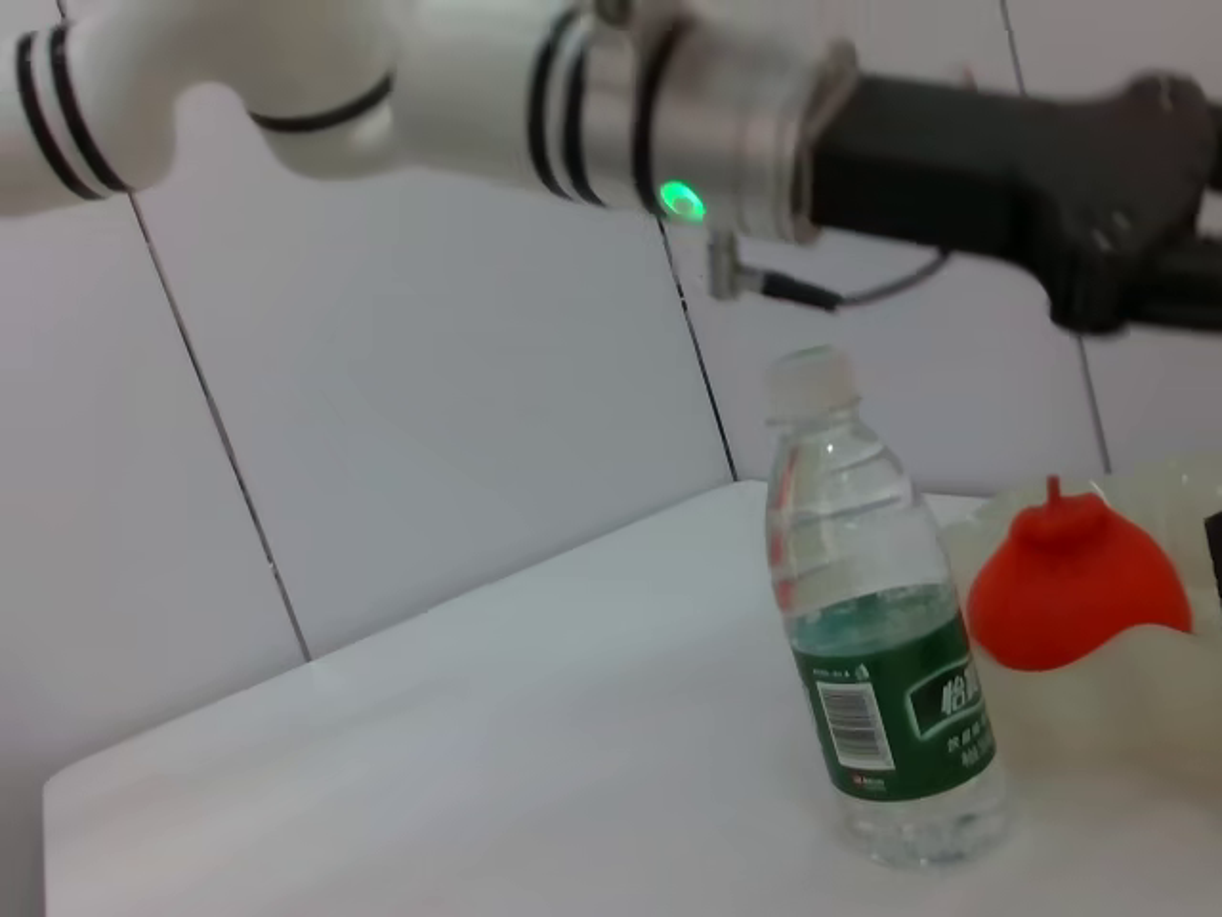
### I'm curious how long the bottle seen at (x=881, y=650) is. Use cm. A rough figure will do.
Maybe 18 cm.

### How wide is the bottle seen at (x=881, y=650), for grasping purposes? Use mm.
58 mm wide.

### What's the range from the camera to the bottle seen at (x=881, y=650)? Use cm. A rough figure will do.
Roughly 38 cm.

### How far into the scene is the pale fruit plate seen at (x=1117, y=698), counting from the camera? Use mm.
Roughly 403 mm from the viewpoint.

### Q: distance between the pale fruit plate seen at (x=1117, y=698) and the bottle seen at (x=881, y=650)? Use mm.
roughly 92 mm

